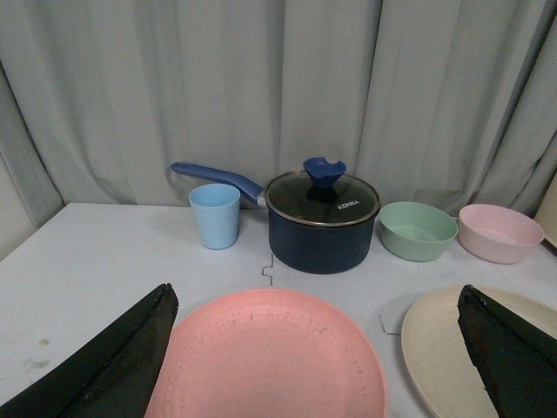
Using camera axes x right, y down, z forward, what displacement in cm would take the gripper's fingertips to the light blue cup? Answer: (-10.3, -1.3, 41.0)
